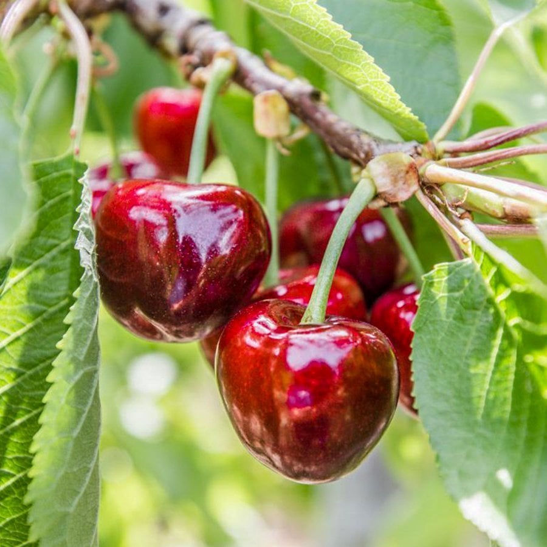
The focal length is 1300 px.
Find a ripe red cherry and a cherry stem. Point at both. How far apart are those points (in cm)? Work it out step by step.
Ripe red cherry: pixel (306, 389), depth ≈ 18.1 cm
Cherry stem: pixel (335, 250), depth ≈ 19.6 cm
Gap in the image plane ≈ 2.0 cm
Depth gap = 19.6 − 18.1 = 1.5 cm
Total distance = √(gap in the image plane² + depth gap²) = √(2.0² + 1.5²) = 2.5 cm
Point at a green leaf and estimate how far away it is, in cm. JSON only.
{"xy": [72, 419], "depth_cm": 18.2}
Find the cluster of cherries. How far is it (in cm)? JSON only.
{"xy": [244, 318], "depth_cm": 19.0}
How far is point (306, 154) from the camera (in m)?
0.273
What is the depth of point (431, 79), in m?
0.230
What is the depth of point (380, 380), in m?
0.184
